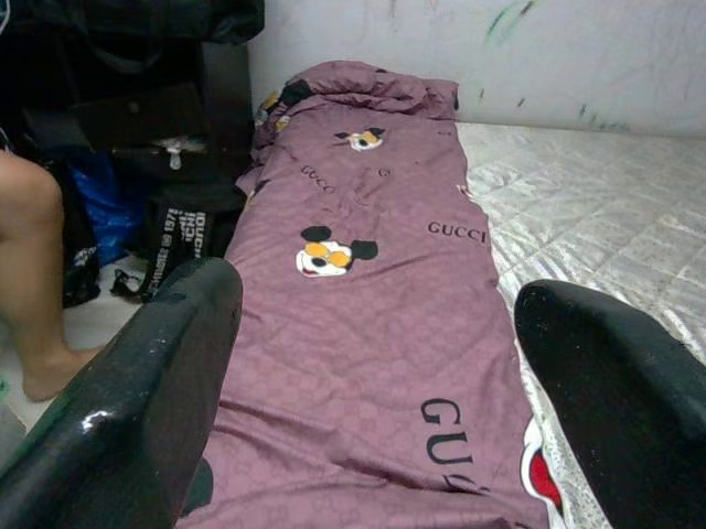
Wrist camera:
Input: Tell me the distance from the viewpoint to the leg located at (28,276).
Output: About 79.9cm.
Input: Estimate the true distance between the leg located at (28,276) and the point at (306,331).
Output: About 57.5cm.
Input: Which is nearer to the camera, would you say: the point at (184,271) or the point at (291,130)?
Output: The point at (184,271).
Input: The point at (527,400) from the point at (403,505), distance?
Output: About 22.5cm.
